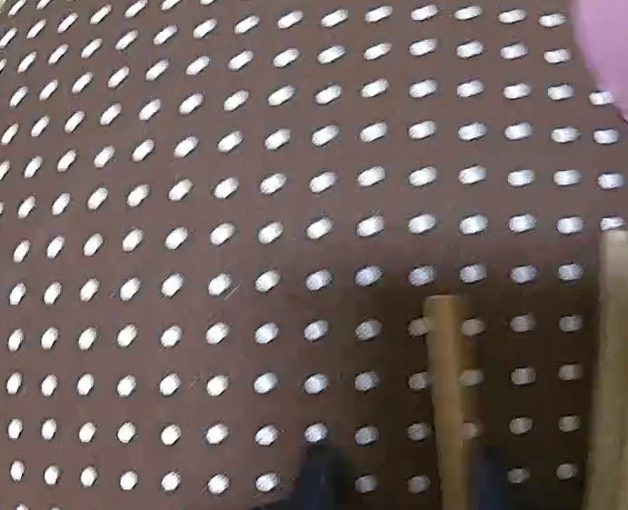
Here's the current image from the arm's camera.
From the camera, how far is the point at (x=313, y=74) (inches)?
It's 6.1 inches away.
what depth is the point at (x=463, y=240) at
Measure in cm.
14.1 centimeters or so.
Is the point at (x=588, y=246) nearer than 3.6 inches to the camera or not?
No
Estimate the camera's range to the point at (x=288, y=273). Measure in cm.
14.4 centimeters or so.
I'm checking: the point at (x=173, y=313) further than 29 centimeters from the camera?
No
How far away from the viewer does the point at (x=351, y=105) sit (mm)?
The point at (x=351, y=105) sits about 151 millimeters away.
